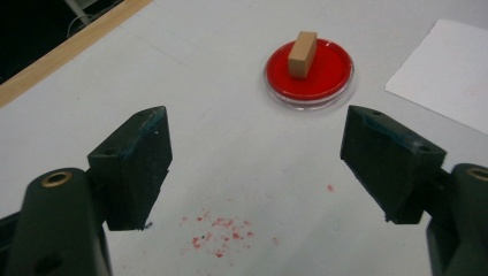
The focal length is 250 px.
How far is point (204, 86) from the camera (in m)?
0.259
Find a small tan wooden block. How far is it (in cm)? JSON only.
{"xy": [300, 56], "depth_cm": 20.1}
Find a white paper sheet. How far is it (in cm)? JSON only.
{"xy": [440, 79], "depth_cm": 20.7}
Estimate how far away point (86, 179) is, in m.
0.070
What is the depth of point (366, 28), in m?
0.255
